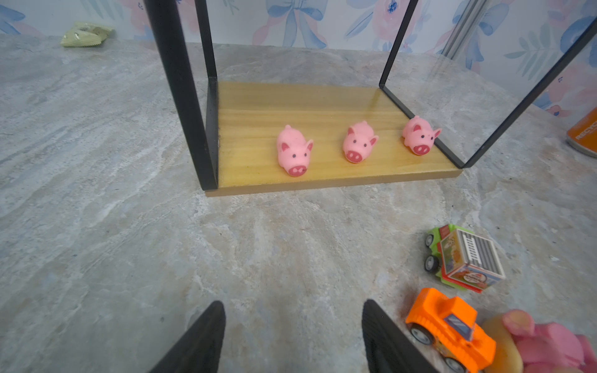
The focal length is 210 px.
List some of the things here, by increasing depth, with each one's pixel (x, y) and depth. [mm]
1. orange toy truck: [449, 325]; 125 mm
2. green toy truck: [462, 259]; 142 mm
3. pink toy pig: [294, 152]; 190 mm
4. pink plush toy: [359, 141]; 216 mm
5. pink toy pig: [418, 135]; 244 mm
6. wooden shelf: [252, 116]; 259 mm
7. yellow plastic packet: [82, 34]; 336 mm

